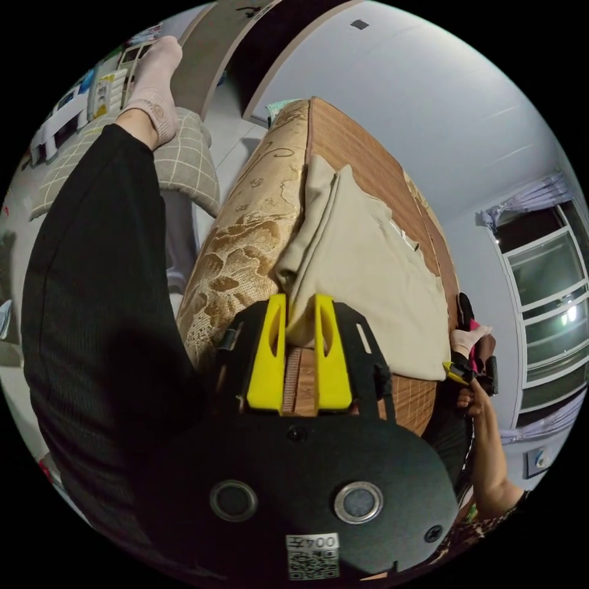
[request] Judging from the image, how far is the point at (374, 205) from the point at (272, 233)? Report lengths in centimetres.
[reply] 28.6
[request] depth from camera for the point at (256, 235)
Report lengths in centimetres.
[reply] 20.9
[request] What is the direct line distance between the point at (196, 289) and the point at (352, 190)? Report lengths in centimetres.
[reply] 31.1
